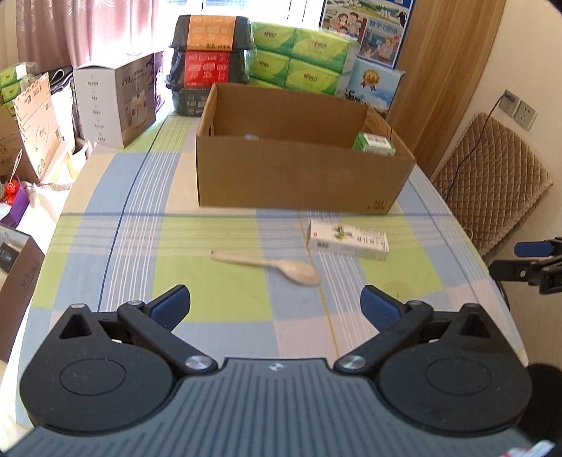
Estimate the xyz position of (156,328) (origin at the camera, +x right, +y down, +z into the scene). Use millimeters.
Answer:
(-38, 34, 73)

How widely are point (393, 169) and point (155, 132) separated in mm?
498

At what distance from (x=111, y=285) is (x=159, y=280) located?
6.8 centimetres

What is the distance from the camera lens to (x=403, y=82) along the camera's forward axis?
714mm

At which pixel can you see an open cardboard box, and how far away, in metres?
(295,176), 0.373 metres

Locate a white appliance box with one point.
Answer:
[116, 98]

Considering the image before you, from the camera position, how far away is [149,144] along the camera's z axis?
494 mm

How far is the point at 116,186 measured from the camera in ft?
1.314

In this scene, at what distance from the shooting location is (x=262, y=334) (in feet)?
0.931

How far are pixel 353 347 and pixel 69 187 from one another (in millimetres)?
991

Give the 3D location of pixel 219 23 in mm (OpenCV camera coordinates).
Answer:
(-123, -433, 435)

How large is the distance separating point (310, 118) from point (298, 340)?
0.433 m

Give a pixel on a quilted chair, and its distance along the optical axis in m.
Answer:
(492, 183), 0.702 m

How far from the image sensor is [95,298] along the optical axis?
265 mm

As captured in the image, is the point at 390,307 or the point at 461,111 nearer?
the point at 390,307

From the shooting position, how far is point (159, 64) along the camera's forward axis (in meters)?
0.489

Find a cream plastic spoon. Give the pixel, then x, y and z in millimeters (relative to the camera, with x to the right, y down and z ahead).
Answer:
[267, 264], at (-12, 54, 345)

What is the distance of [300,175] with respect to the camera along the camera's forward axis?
372 millimetres

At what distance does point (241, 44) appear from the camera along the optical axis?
483 mm

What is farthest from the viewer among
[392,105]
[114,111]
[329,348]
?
[392,105]

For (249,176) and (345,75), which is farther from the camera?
(345,75)
